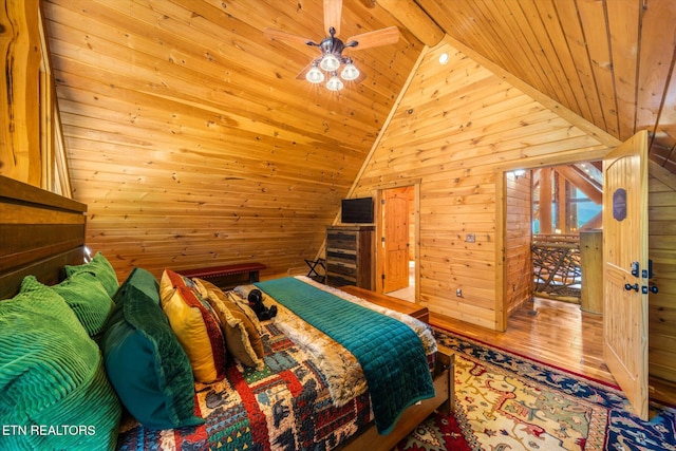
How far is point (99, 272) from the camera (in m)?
1.65
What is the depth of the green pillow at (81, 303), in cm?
115.3
